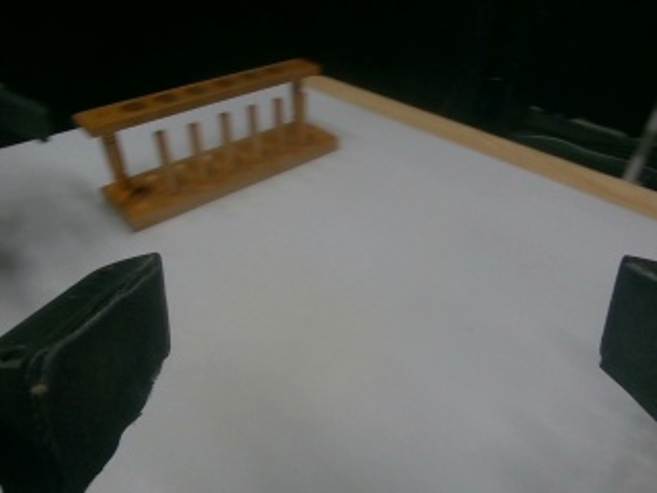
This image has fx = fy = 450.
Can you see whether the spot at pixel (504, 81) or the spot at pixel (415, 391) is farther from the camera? spot at pixel (504, 81)
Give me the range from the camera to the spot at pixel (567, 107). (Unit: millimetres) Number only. 2042
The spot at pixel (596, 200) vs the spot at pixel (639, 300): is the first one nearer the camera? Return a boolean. false
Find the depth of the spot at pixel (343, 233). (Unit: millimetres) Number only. 384
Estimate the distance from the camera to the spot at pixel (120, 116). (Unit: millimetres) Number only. 364
